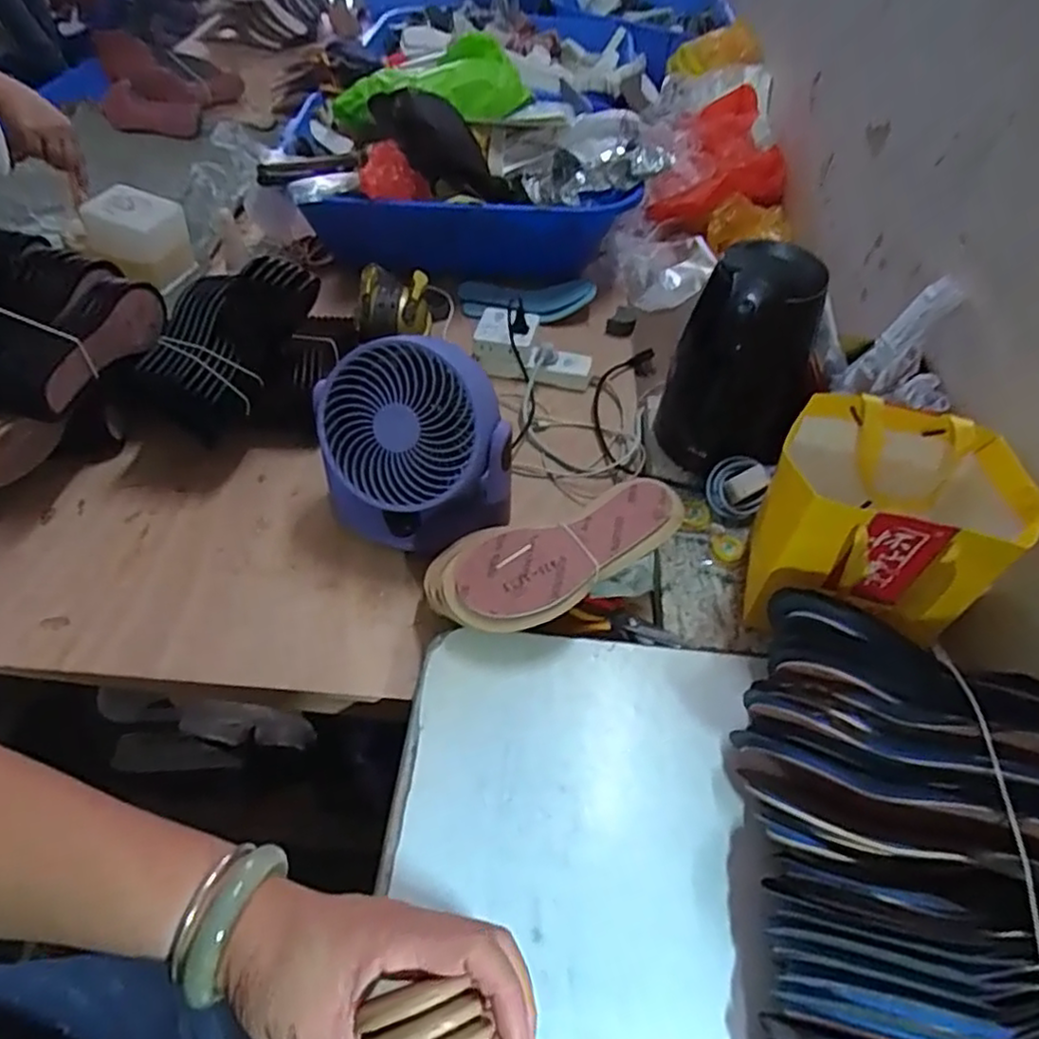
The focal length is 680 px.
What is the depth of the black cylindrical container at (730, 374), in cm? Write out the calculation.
Opposite edges: (794, 243), (702, 476)
True size ≈ 28.2 cm
Size in pixels = sqrt((794 - 702)^2 + (476 - 243)^2) = 251 px
Depth = focal length * true size / size in pixels = 680 * 28.2 / 251 = 76.4 cm
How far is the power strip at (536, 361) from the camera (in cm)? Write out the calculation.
Opposite edges: (474, 354), (591, 374)
True size ≈ 17.2 cm
Size in pixels = sqrt((591 - 474)^2 + (374 - 354)^2) = 119 px
Depth = focal length * true size / size in pixels = 680 * 17.2 / 119 = 98.3 cm
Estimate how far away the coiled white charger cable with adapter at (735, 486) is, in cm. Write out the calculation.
Opposite edges: (748, 457), (724, 523)
True size ≈ 8.1 cm
Size in pixels = sqrt((748 - 724)^2 + (523 - 457)^2) = 70 px
Depth = focal length * true size / size in pixels = 680 * 8.1 / 70 = 78.7 cm
